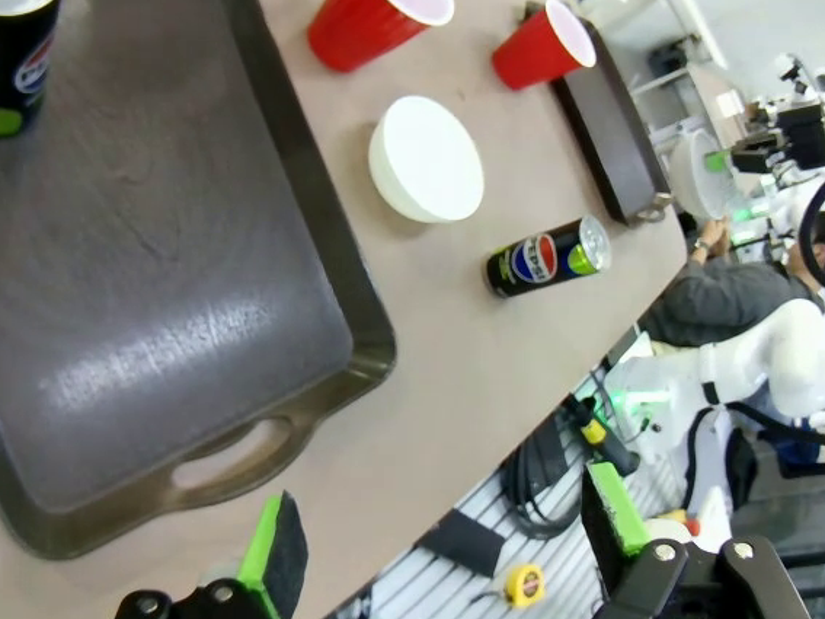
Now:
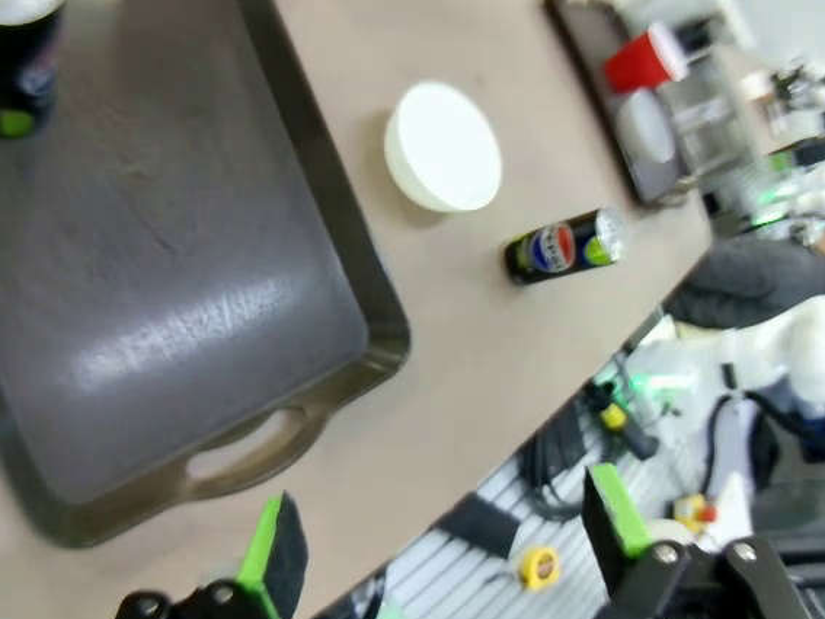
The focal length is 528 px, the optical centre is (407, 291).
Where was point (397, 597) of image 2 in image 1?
[384, 618]
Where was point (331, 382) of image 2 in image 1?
[316, 392]
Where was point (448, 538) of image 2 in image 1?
[433, 557]
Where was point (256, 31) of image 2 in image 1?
[243, 41]
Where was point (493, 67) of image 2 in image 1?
[474, 83]
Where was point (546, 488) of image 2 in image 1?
[529, 505]
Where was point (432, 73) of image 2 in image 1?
[416, 87]
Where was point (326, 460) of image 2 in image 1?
[313, 472]
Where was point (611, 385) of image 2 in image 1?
[592, 401]
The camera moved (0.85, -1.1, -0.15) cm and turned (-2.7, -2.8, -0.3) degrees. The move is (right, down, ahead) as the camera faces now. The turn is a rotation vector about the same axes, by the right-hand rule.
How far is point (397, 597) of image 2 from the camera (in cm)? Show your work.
Match in image 1: (384, 618)
Lens distortion: too large to triangulate
Depth by eye ≈ 51.6 cm
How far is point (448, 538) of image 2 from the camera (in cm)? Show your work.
Match in image 1: (433, 557)
Lens distortion: too large to triangulate
Depth by eye ≈ 56.8 cm
